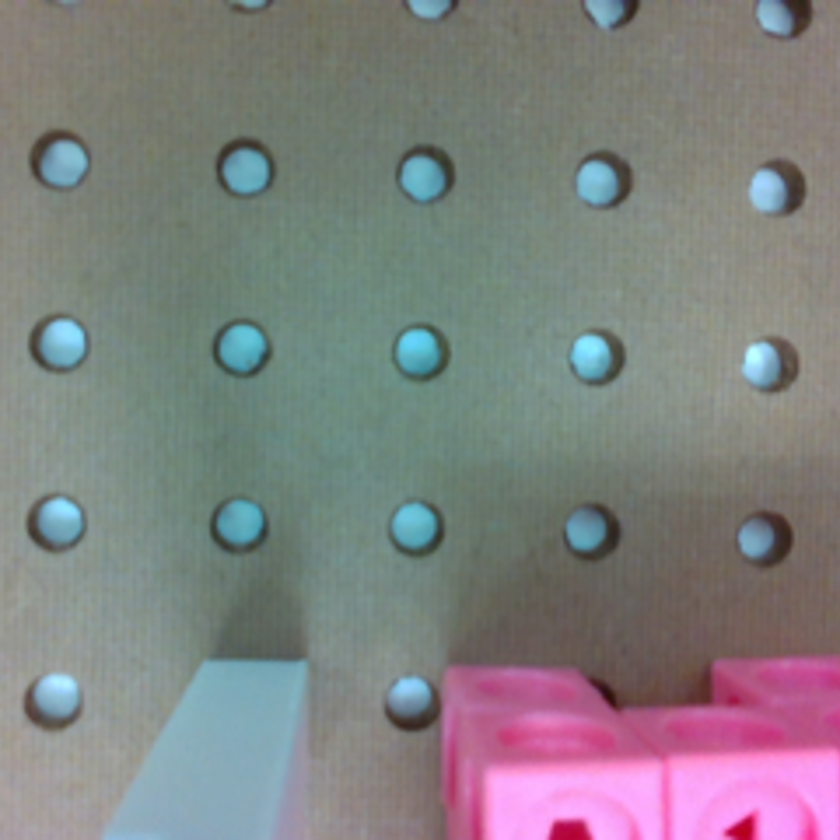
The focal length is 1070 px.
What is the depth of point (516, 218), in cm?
15.3
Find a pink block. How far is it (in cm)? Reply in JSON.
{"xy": [750, 778], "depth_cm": 11.8}
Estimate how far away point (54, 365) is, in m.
0.153
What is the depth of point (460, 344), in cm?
15.4
